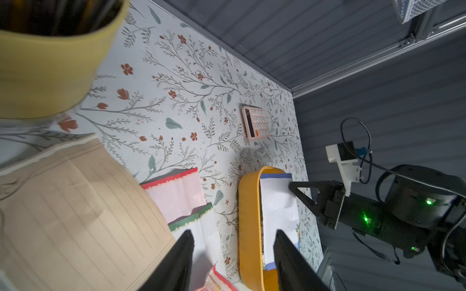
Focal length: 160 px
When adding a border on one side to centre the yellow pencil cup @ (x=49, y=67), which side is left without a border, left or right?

right

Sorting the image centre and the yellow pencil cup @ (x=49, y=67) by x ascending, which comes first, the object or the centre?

the object

